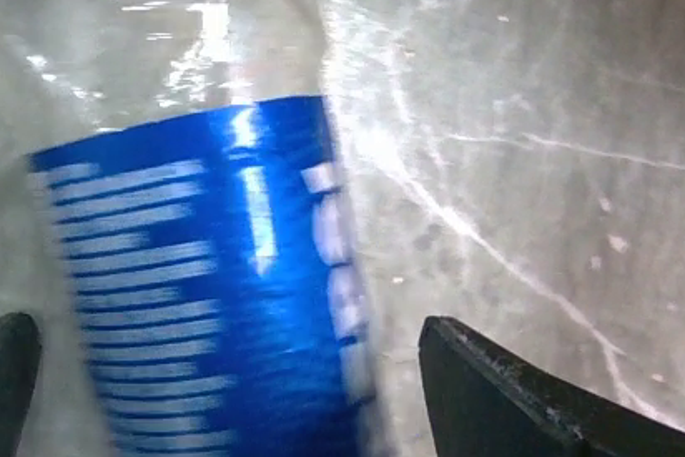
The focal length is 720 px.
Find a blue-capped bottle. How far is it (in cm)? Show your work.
Pixel: (197, 190)
Edges: (57, 241), (343, 196)
Span in pixels = √((343 - 57)² + (241 - 196)²) = 290 px
Physical span ≈ 4.8 cm
Distance from the camera = focal length × physical span / span in pixels = 720 × 4.8 / 290 = 11.9 cm
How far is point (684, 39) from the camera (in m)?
0.214
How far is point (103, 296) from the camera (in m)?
0.117
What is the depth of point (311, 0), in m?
0.170
